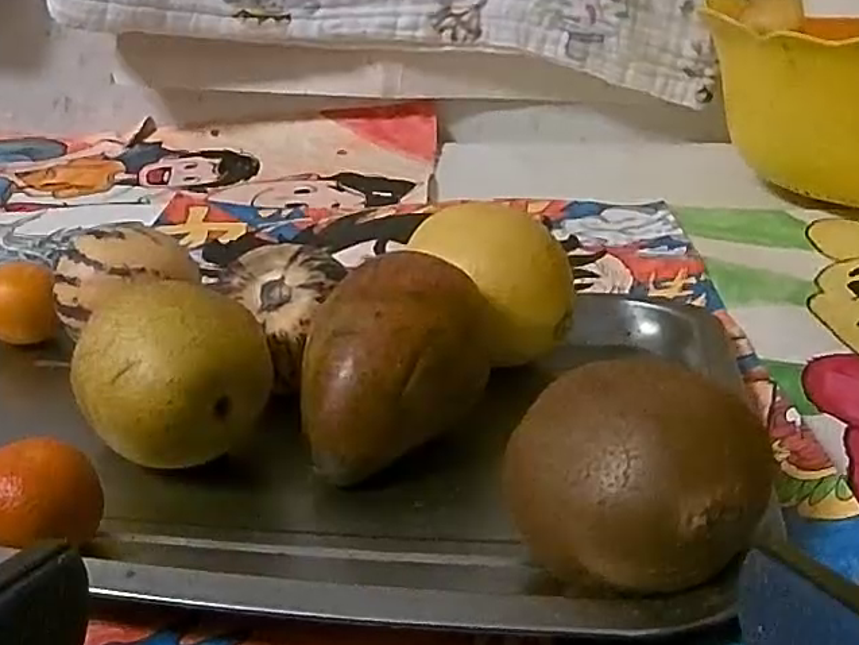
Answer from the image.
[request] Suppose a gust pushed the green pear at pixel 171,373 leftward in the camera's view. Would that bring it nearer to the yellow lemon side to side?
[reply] no
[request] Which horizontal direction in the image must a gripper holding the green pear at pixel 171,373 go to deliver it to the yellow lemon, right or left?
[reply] right
